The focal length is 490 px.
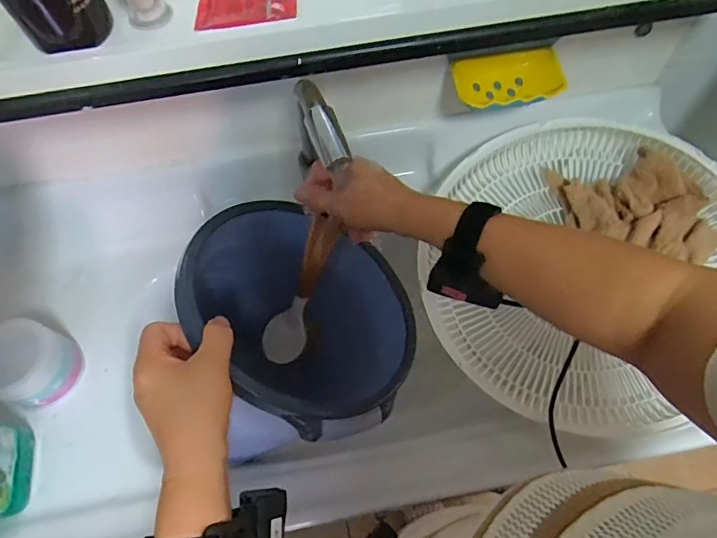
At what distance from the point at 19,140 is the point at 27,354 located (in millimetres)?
250

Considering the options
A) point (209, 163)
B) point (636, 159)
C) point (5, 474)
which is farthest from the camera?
point (209, 163)

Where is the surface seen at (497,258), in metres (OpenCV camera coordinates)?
(0.110, -0.008, 0.382)

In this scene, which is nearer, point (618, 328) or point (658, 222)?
point (618, 328)

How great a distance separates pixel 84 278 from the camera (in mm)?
678

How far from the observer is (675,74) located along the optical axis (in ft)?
2.012

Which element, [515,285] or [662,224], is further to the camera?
[662,224]

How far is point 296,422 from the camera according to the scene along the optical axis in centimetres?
41.4

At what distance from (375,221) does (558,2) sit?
0.815 ft

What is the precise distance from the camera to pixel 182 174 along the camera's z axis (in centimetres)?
67.9

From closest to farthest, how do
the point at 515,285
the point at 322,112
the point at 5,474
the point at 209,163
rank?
the point at 515,285 < the point at 322,112 < the point at 5,474 < the point at 209,163

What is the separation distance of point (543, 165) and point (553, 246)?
34.6 cm

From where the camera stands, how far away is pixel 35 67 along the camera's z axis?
1.355ft

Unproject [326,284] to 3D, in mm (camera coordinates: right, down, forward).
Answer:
(-37, 18, 587)

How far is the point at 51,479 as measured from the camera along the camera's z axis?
58.5 cm

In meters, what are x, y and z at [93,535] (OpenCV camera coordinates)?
(-0.294, 0.297, 0.561)

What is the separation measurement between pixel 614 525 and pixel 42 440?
0.632 metres

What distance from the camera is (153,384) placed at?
0.353 meters

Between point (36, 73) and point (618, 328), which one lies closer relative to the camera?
point (618, 328)

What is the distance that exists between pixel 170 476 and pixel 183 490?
0.013 metres

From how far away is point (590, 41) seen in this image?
2.211ft

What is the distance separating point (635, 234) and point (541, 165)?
0.516 feet

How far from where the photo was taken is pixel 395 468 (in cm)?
55.3
